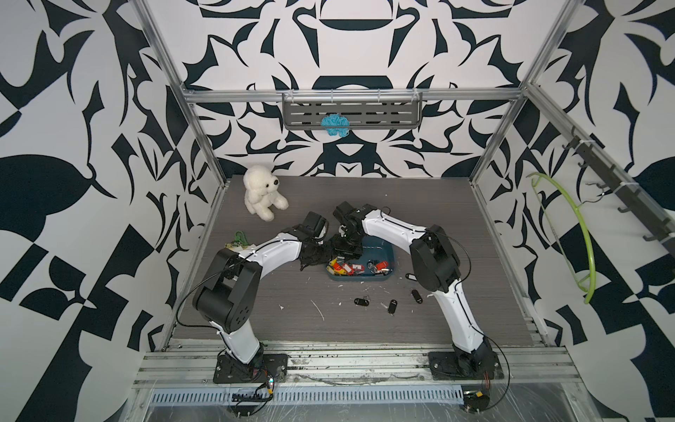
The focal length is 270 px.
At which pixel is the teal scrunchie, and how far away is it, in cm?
(335, 120), 92.4 cm
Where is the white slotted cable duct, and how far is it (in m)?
(445, 392), 0.724 m
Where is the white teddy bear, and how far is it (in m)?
(261, 186), 0.955 m
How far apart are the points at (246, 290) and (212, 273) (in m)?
0.075
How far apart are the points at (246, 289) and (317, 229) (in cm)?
32.8
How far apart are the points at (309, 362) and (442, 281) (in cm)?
45.6
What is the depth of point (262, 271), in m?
0.495
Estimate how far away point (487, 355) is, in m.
0.667
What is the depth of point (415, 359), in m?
0.775
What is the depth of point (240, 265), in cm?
51.1
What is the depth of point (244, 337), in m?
0.582
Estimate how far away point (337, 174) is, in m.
1.252
